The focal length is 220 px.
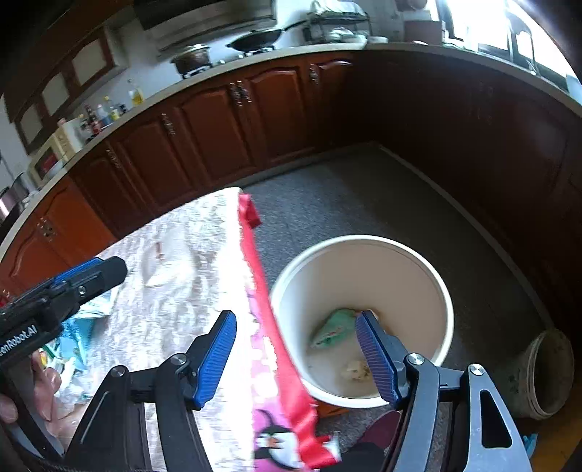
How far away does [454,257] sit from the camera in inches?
30.70

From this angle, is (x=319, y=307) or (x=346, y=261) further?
(x=319, y=307)

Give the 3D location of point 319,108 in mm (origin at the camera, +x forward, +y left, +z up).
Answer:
(1134, -158, 907)

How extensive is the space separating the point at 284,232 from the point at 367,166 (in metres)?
0.73

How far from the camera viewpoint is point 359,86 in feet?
3.50

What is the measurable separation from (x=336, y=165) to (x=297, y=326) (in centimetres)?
125.4

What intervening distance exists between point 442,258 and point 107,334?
1.07 m

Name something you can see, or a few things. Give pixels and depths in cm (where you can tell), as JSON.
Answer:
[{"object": "green wrapper", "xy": [333, 328], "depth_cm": 49.4}, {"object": "crumpled beige scrap", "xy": [358, 370], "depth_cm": 44.7}, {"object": "grey bucket", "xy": [546, 374]}, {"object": "cream round bin", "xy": [428, 275], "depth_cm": 30.8}]

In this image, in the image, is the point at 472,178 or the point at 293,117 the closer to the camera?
the point at 472,178

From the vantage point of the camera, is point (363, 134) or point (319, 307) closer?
point (319, 307)

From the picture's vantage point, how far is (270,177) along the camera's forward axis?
4.612ft

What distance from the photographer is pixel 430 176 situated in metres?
1.03

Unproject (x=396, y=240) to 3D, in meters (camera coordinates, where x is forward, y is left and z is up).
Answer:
(0.911, -0.451, 0.077)

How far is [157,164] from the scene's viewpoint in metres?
1.07

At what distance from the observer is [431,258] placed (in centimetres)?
81.1

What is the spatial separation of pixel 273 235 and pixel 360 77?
44.90 inches

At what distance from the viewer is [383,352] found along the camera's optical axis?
0.08m

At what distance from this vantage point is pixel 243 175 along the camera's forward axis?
133.9cm
